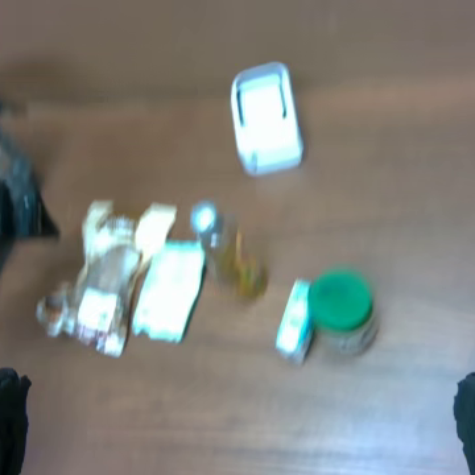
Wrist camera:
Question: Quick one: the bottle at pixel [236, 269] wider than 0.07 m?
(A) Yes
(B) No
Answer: B

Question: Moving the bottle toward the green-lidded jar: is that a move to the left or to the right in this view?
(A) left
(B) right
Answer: B

